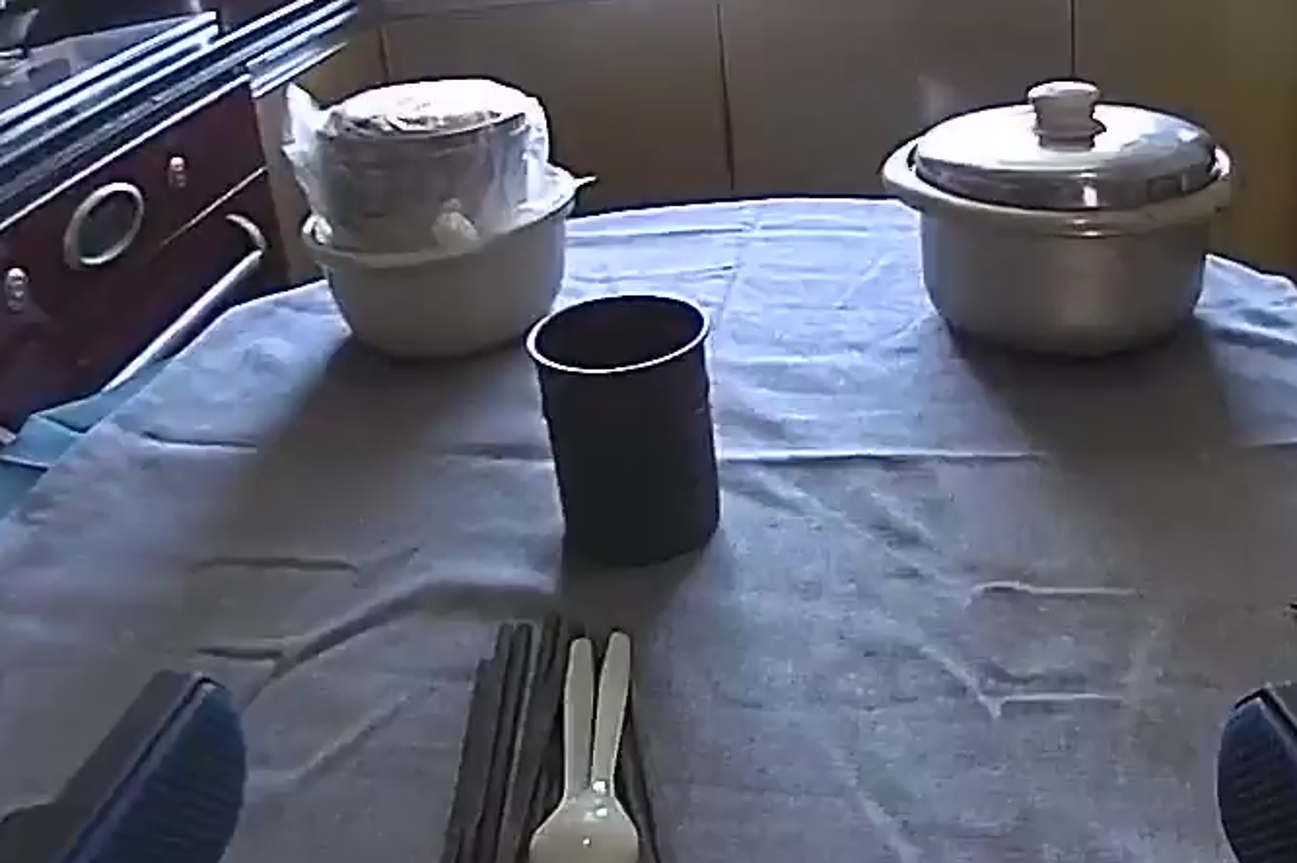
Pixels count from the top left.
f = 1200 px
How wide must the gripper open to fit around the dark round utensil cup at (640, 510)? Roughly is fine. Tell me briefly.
That'd be about 71 millimetres.
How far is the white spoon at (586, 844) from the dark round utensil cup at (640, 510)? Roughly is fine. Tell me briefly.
Somewhere around 185 millimetres.
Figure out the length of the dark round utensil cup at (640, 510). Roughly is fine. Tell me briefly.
126 millimetres end to end.
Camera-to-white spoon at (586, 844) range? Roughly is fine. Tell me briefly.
Its depth is about 372 millimetres.
